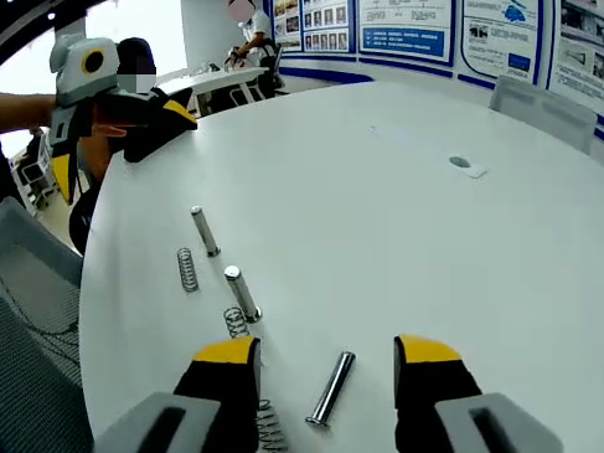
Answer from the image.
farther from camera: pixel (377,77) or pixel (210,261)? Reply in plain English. The more distant is pixel (377,77).
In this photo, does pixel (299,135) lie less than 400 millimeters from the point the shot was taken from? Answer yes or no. No.
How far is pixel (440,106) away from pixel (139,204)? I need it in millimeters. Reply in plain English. Close to 838 millimeters.
